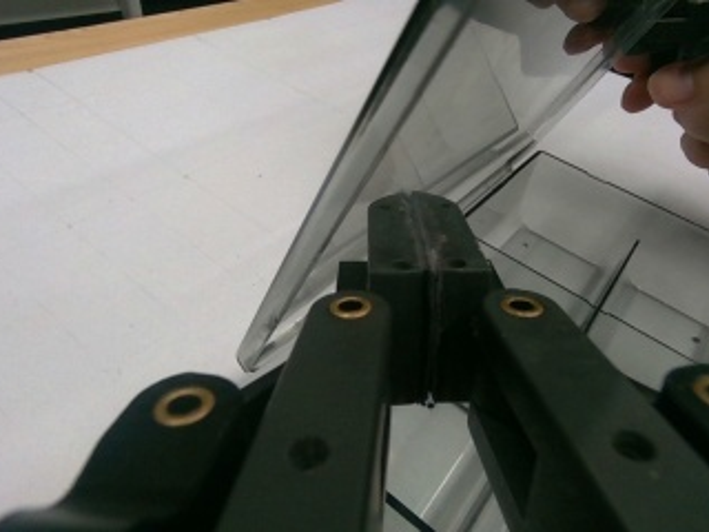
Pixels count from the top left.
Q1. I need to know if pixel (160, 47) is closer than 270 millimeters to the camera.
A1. Nope

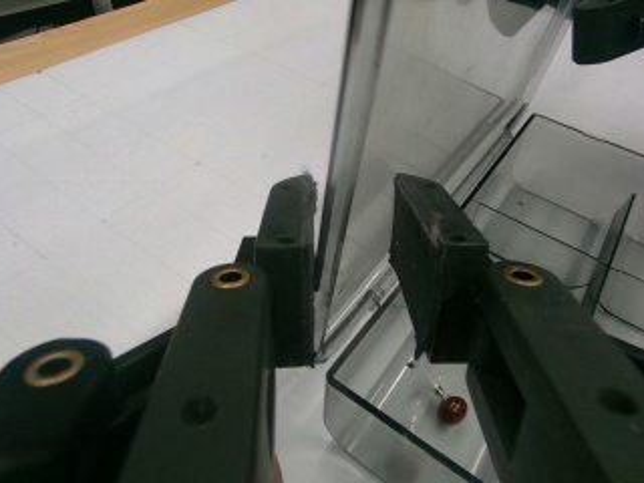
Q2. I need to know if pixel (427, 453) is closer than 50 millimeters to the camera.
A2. Nope

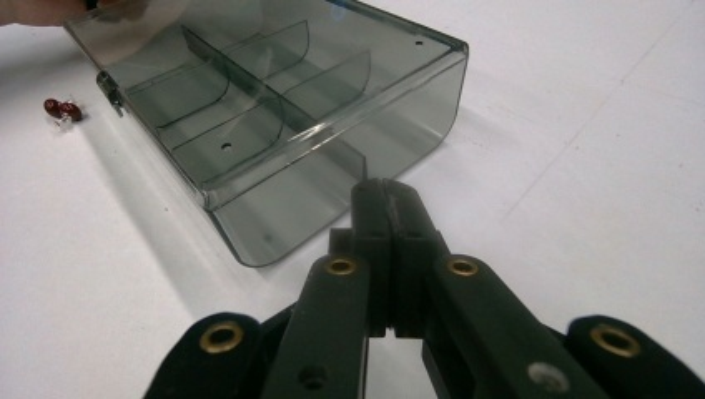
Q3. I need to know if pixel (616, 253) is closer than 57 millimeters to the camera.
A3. Nope

